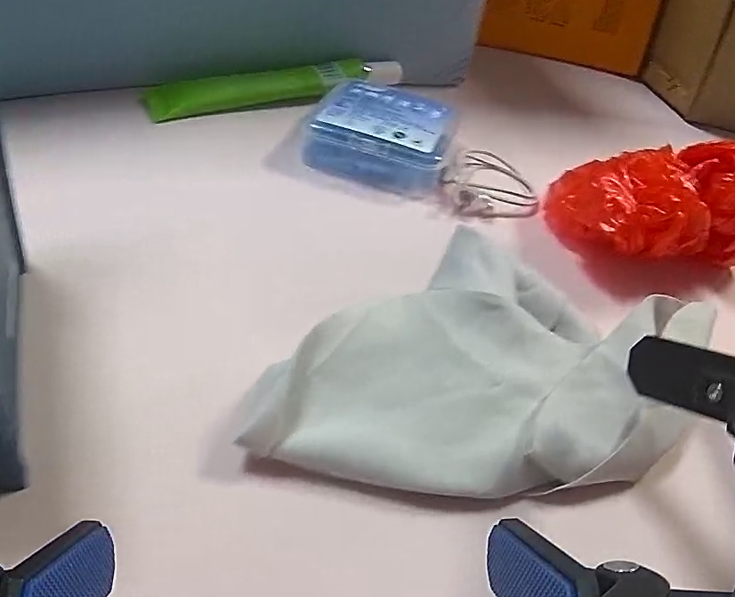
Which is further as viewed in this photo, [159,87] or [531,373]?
[159,87]

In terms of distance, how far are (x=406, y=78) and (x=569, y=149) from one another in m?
0.115

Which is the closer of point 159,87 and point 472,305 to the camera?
point 472,305

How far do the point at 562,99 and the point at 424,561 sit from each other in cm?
39.1

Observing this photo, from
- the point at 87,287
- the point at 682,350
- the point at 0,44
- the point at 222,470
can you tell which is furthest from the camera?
the point at 0,44

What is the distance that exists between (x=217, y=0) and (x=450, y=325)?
247 mm

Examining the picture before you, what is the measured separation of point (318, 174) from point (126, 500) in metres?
0.197

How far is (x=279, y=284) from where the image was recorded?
0.263m

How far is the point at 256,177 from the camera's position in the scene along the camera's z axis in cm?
31.8

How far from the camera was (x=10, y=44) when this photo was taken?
32.2 cm

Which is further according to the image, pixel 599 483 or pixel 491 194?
pixel 491 194

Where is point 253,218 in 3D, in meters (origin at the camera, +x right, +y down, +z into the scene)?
(-0.050, -0.036, 0.292)

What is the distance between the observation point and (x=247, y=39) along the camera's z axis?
1.221 feet

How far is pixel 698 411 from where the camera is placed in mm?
161

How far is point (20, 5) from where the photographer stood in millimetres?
309

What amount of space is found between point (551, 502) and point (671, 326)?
89 mm

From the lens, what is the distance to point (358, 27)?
0.388m

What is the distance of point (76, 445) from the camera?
7.51 inches

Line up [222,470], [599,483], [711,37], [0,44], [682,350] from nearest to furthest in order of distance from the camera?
1. [682,350]
2. [222,470]
3. [599,483]
4. [0,44]
5. [711,37]

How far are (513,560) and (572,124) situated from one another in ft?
1.230

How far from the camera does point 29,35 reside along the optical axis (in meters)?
0.323

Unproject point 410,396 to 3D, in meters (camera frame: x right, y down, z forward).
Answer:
(0.014, 0.031, 0.208)

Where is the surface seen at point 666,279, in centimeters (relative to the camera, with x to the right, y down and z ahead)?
(15.5, -1.3, 32.0)
